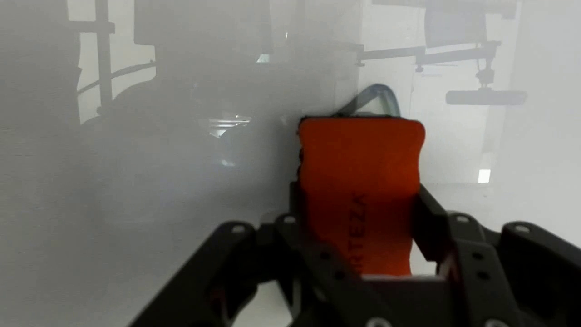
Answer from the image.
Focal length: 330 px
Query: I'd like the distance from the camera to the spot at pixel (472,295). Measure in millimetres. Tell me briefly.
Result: Looks like 78 mm.
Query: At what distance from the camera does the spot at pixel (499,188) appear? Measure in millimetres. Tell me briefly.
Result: Maybe 201 mm.
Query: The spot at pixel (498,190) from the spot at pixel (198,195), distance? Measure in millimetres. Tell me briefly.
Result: My estimate is 175 mm.
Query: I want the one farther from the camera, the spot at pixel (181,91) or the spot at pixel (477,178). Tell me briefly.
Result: My answer is the spot at pixel (477,178).
